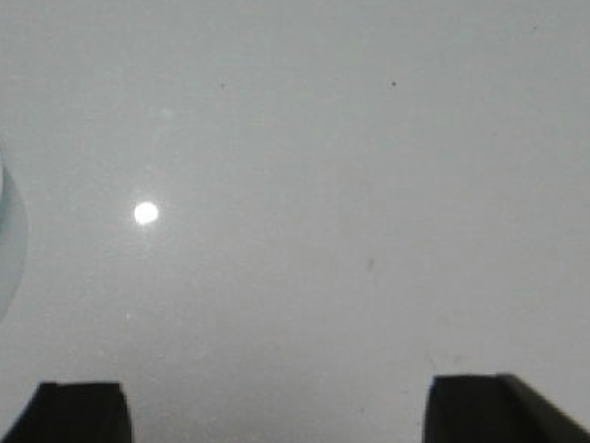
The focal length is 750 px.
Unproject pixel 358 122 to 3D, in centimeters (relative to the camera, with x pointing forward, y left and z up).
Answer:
(42.5, -3.5, 5.5)

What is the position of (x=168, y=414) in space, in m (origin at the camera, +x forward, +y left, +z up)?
(0.342, 0.058, -0.089)

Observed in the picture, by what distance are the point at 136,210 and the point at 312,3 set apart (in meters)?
0.177

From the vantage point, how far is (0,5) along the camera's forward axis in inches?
18.78

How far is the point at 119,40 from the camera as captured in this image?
0.460 metres

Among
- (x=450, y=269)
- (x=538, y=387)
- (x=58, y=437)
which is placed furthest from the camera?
(x=450, y=269)

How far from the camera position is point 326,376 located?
35.1 cm

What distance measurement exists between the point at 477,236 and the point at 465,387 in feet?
0.946

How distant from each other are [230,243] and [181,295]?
0.122 feet

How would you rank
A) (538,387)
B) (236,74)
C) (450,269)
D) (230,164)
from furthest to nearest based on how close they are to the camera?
(236,74) → (230,164) → (450,269) → (538,387)

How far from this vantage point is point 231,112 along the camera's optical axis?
430 mm

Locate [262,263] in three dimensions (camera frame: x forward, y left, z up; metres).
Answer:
(0.381, 0.017, -0.021)

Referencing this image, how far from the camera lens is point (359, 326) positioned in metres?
0.363

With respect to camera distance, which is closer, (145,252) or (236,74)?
(145,252)

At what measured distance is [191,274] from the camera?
37.8 centimetres

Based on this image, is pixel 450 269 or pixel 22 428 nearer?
pixel 22 428

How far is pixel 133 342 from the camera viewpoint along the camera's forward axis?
1.182 feet

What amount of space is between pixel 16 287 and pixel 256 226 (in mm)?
126

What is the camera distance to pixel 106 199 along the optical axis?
15.83 inches

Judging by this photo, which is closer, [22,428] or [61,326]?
[22,428]

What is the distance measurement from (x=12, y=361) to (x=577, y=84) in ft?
1.104

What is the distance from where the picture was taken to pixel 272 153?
1.362ft

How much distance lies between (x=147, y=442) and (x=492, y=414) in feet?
0.863
